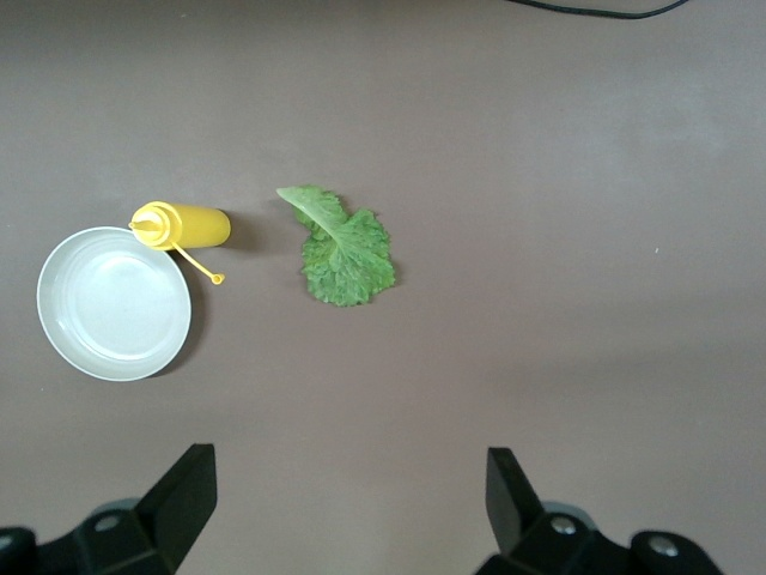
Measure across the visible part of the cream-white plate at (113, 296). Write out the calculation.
Actual size ≈ 19.8 cm
Edges: (45, 264), (181, 346)
Apparent size = √((181 - 45)² + (346 - 264)²) = 159 px
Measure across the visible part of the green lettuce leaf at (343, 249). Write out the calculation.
Actual size ≈ 14.5 cm
Edges: (325, 189), (360, 303)
Apparent size = √((360 - 325)² + (303 - 189)²) = 119 px
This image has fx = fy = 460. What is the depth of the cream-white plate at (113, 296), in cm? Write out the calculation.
Distance = focal length × actual size / apparent size = 460 × 19.8 / 159 = 57.3 cm
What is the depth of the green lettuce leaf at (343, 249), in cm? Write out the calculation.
Distance = focal length × actual size / apparent size = 460 × 14.5 / 119 = 56.1 cm
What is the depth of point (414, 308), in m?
0.591
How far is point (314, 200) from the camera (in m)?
0.545
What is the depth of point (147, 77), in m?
0.563
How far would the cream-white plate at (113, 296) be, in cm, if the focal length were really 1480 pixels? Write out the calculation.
Distance = focal length × actual size / apparent size = 1480 × 19.8 / 159 = 184.3 cm
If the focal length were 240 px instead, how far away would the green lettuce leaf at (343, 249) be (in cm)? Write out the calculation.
Distance = focal length × actual size / apparent size = 240 × 14.5 / 119 = 29.2 cm
